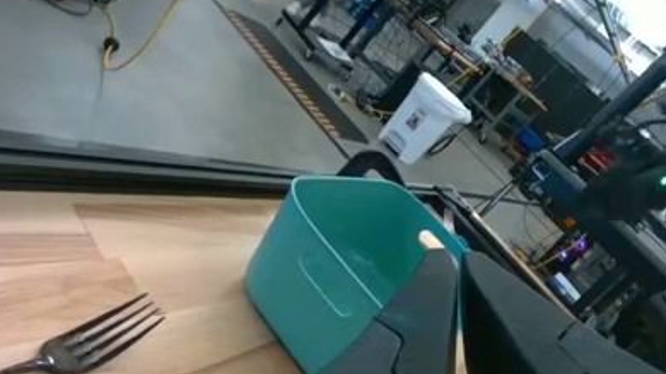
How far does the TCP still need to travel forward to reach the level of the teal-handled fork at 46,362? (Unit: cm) 10.0 cm
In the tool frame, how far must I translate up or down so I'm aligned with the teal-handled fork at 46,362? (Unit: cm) down by 10.2 cm
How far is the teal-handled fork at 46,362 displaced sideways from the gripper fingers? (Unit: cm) left by 16.8 cm
